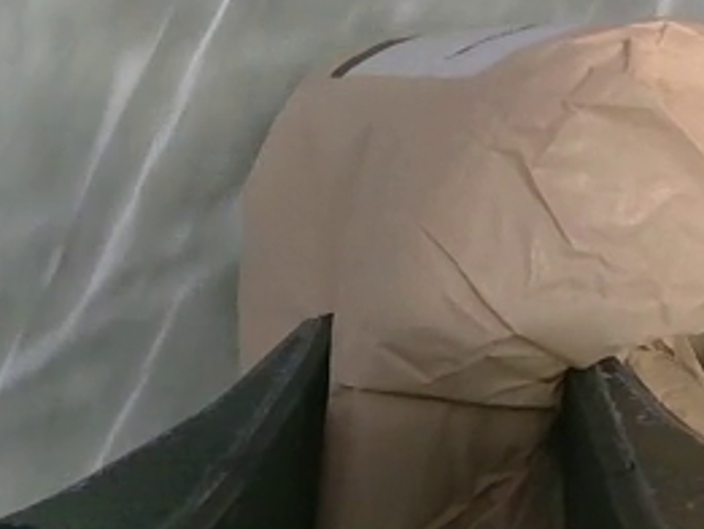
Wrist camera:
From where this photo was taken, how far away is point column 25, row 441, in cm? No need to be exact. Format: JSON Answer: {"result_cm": 26}
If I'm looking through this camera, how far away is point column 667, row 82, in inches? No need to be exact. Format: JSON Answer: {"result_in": 5}
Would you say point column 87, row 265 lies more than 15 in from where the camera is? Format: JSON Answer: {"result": false}
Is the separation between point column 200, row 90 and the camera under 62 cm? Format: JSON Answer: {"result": true}
